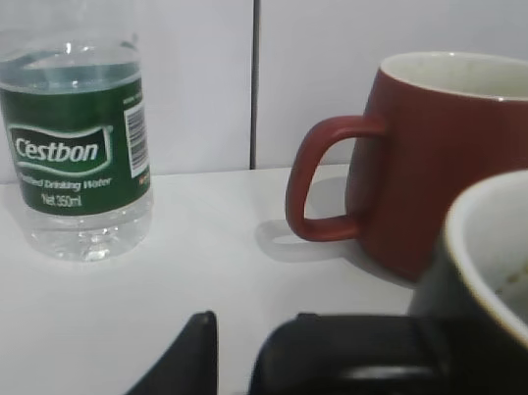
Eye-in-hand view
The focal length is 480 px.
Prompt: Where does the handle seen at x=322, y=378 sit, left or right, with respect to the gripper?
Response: From what I can see, right.

